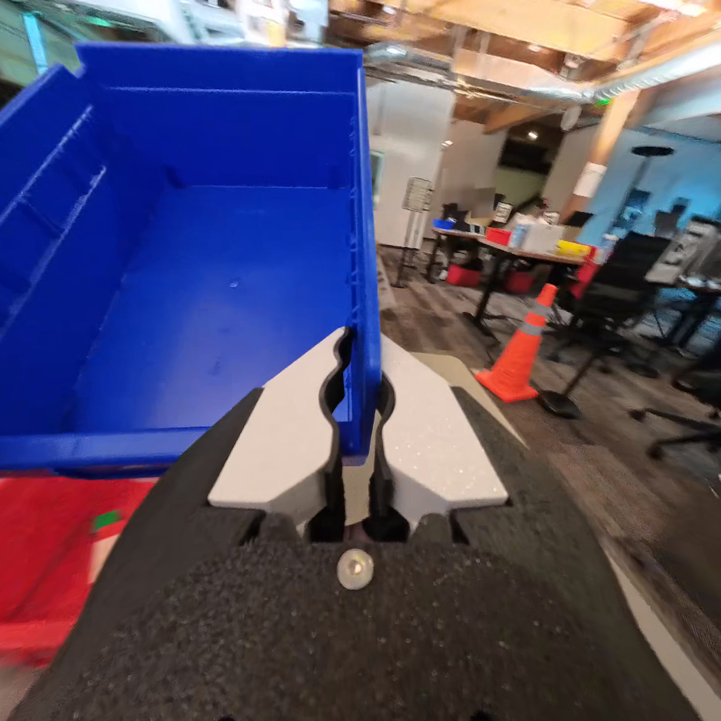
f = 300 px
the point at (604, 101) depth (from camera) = 14.2 ft
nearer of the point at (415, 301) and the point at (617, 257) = the point at (617, 257)
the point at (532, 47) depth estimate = 14.1 ft
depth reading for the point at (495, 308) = 12.2 ft
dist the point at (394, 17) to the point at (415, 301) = 12.7 ft
